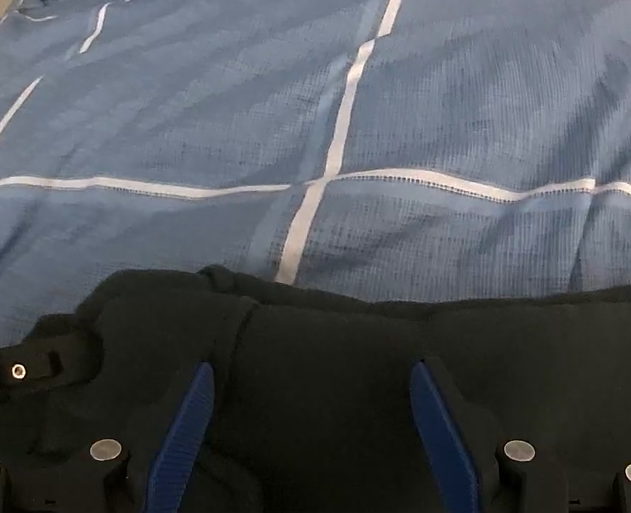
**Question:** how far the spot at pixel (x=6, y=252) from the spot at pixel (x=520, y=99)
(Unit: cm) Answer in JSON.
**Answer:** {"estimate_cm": 33.5}

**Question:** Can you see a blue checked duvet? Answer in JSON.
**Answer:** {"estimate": true}

